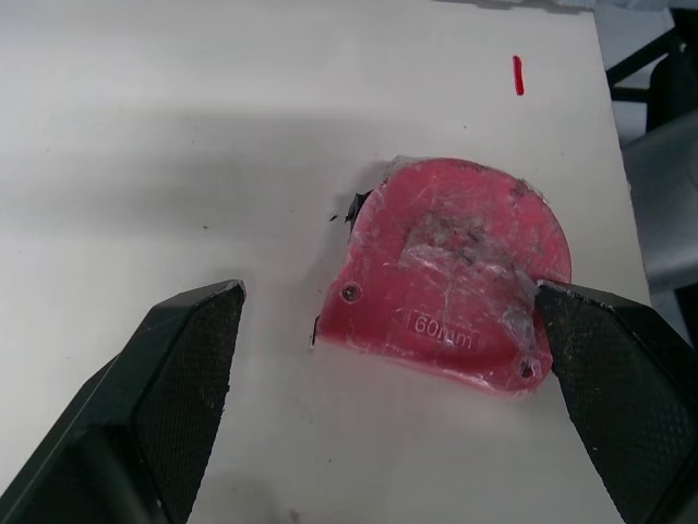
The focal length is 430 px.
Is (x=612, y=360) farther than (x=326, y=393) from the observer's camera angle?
No

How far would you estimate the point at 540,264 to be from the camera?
10.4 cm

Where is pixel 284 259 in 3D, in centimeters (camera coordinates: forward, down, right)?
(11.5, 0.0, -1.8)

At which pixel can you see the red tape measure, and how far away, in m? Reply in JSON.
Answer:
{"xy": [454, 280], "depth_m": 0.100}

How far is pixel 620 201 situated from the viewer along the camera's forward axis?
5.18 inches

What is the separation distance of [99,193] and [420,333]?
0.306ft

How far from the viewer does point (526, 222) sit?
10.7cm

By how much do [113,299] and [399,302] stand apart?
7.2 cm

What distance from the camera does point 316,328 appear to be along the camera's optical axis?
9.9 cm

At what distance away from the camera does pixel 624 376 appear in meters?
0.070

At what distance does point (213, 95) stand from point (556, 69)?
113mm

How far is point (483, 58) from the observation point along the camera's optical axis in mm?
142

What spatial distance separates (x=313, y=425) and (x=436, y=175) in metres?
0.068

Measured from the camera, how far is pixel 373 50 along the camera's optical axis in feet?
0.454

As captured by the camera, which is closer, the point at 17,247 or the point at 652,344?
the point at 652,344

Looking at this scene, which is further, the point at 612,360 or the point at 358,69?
the point at 358,69

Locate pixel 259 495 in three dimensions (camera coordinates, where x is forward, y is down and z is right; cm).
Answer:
(9.6, 5.3, -2.1)

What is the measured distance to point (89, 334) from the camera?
0.346 ft
